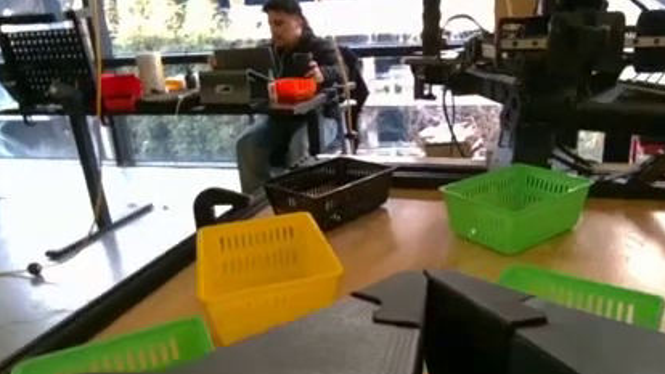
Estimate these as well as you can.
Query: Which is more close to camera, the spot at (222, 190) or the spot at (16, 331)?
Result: Looks like the spot at (222, 190).
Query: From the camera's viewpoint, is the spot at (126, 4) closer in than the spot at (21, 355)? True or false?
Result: false
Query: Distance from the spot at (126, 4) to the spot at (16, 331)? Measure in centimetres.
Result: Best guess: 183 cm.
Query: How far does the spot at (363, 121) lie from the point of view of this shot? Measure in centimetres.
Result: Roughly 281 cm from the viewpoint.
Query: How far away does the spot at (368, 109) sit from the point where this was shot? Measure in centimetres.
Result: The depth is 279 cm.
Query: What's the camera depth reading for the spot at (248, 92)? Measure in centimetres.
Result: 181 cm.
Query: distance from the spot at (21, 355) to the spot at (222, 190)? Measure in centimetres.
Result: ~37 cm
